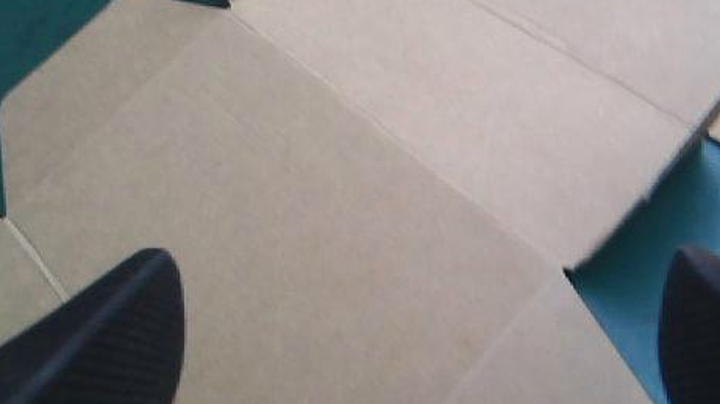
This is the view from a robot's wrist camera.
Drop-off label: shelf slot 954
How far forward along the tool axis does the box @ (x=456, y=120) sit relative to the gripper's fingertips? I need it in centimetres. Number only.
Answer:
27.4
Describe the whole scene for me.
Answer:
You are looking closely at a plain brown piece of cardboard with creases and flaps, like an unfolded box. A teal surface shows around its edges. Two dark, ridged gripper fingers reach in at the lower left and lower right.
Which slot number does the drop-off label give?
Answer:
The drop-off label gives slot 954.
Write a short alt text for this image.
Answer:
A flattened piece of brown cardboard with fold lines lies on a teal surface between two dark gripper fingers.
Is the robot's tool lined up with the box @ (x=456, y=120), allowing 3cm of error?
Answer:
No.
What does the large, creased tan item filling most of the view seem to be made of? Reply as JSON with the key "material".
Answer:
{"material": "cardboard"}
